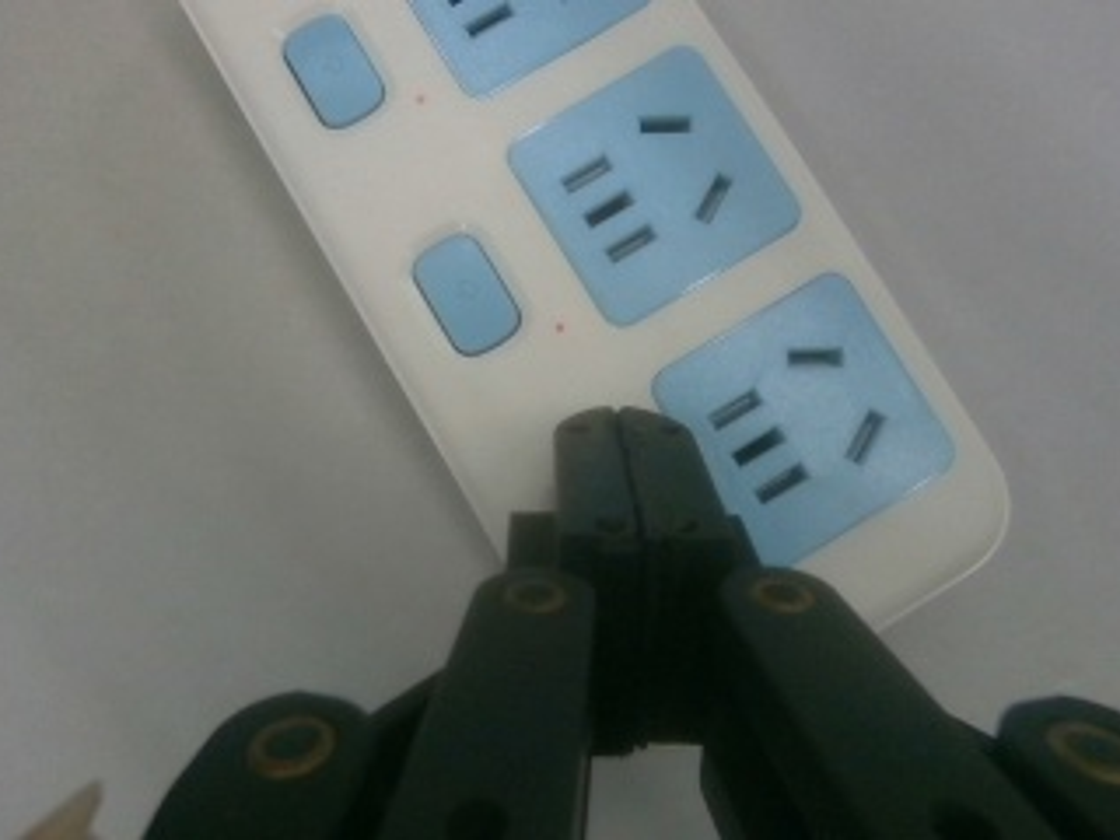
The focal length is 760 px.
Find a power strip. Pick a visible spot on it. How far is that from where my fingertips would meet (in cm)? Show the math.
Where the fingertips would meet: at (607, 478), depth ~ 11.2 cm
Power strip: at (561, 229), depth ~ 11.4 cm
Ahead = object depth - fingertip depth = 11.4 - 11.2 = 0.2 cm
Right of the fingertips ~ -0.7 cm
Down from the fingertips ~ -3.7 cm
Total distance = sqrt(ahead**2 + right**2 + down**2) = sqrt(0.2**2 + (-0.7)**2 + (-3.7)**2) = 3.8 cm
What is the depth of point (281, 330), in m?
0.144
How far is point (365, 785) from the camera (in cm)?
5.5
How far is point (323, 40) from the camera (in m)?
0.118
